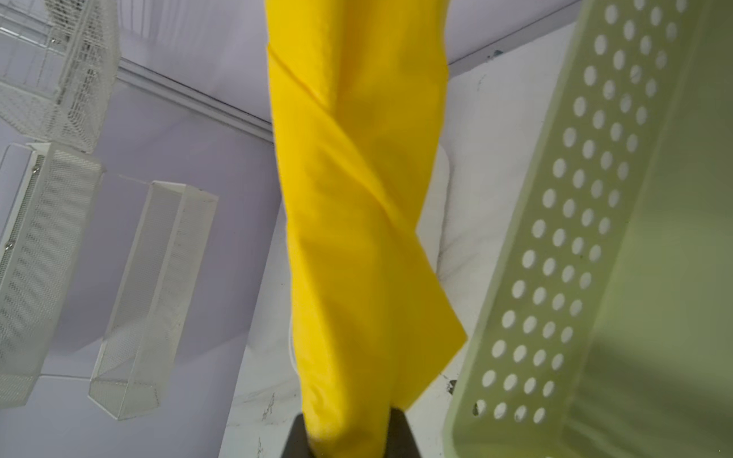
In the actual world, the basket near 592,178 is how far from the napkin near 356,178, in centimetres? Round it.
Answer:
About 18 centimeters.
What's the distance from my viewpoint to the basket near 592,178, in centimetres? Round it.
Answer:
About 20 centimeters.
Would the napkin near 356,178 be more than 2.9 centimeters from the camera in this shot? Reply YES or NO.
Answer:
YES.
